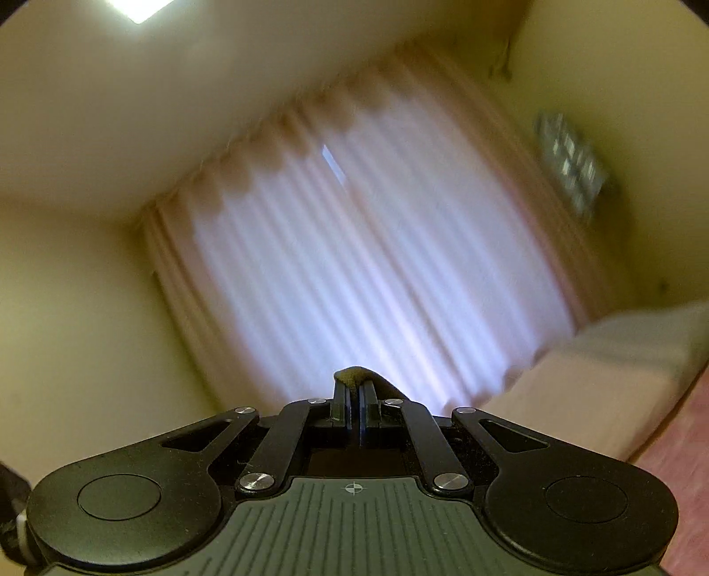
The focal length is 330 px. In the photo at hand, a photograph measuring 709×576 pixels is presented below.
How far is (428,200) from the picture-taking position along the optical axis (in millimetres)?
1782

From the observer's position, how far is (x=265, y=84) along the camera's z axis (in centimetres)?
159.7

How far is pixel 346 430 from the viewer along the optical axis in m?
0.091

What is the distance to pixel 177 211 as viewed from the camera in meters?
2.088

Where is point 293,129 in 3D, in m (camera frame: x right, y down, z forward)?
(-0.407, -1.148, 1.912)

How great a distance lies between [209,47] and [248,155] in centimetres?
89.8

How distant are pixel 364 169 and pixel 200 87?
42.49 inches

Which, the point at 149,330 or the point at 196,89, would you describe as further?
the point at 149,330

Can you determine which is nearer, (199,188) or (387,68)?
(387,68)

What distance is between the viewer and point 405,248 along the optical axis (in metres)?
1.816

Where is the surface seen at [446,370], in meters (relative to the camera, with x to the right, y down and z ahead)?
(0.513, 0.371, 1.798)

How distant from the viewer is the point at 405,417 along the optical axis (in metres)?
0.086

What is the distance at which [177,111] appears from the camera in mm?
1395

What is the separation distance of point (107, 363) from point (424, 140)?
2232 mm

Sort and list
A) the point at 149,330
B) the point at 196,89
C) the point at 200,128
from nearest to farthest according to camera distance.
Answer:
the point at 196,89 < the point at 200,128 < the point at 149,330

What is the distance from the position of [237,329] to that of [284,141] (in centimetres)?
126.3

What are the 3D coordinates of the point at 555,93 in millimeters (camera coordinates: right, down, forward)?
(1215, -1288, 1416)

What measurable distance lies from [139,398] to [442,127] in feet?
7.816

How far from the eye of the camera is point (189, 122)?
5.036ft

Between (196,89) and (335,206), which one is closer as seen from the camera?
(196,89)

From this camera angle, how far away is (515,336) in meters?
1.723

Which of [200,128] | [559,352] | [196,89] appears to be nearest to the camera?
[559,352]

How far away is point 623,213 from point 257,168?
236.4 cm
